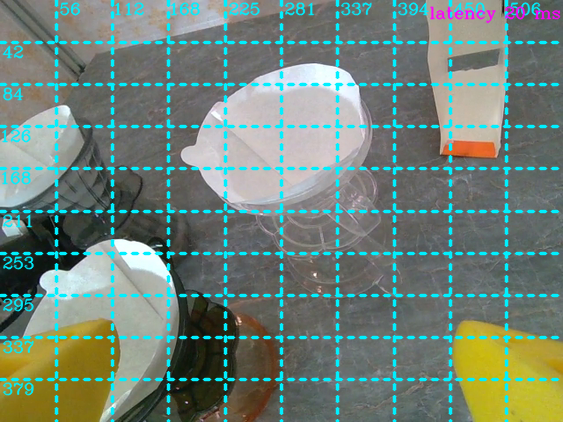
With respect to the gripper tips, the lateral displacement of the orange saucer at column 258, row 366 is 24 mm left.
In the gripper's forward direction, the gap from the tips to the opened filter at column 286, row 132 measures 173 mm.
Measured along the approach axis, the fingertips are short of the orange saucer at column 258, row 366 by 146 mm.
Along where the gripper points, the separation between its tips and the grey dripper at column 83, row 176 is 204 mm.
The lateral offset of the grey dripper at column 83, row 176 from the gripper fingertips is 171 mm left.
